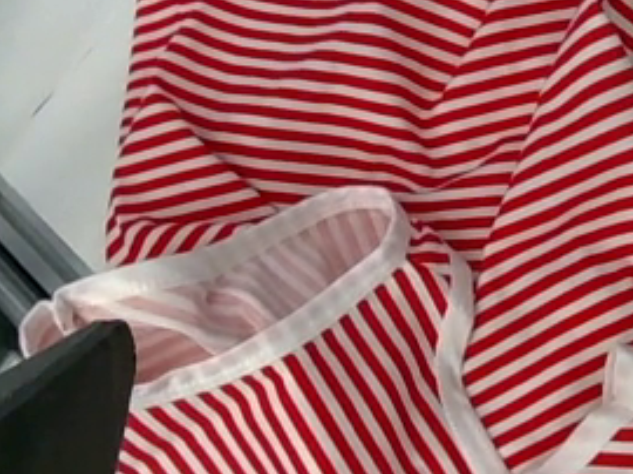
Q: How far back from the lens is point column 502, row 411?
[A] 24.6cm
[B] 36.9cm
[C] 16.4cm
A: [B] 36.9cm
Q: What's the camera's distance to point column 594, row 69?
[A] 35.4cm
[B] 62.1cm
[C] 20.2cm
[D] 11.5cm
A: [A] 35.4cm
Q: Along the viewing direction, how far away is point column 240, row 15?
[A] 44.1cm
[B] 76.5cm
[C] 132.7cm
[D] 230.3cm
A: [A] 44.1cm
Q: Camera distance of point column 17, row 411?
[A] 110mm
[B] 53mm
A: [A] 110mm
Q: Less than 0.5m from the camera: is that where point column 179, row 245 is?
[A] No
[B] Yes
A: [B] Yes
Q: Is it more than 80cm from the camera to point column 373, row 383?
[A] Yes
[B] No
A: [B] No
